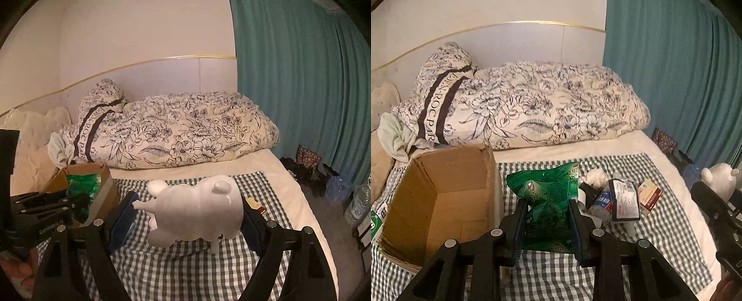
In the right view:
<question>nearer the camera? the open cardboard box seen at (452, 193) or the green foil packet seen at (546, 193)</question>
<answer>The closer one is the green foil packet.</answer>
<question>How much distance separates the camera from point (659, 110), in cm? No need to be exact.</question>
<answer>148 cm from the camera.</answer>
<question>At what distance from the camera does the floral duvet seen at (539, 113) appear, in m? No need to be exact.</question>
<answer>Somewhere near 0.54 m.</answer>
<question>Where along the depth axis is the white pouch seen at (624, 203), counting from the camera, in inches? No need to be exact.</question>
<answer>About 13 in from the camera.</answer>
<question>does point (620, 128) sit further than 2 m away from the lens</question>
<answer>nope</answer>
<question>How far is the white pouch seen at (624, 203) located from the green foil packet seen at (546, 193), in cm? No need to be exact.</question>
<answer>I'd say 29 cm.</answer>
